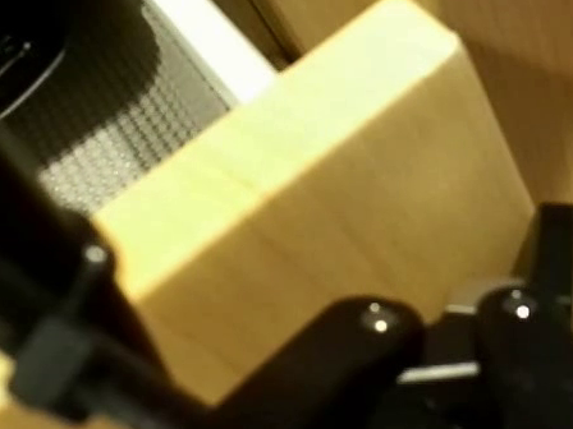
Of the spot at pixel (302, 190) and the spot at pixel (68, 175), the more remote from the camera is the spot at pixel (68, 175).
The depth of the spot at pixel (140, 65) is 12.4 in.
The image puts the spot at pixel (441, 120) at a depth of 5.7 in.
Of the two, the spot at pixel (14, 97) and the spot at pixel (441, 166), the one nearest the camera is the spot at pixel (441, 166).
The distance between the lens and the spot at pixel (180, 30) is 8.7 in.
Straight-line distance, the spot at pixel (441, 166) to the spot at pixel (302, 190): 1.0 in.
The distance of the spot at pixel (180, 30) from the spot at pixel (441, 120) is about 3.7 in.
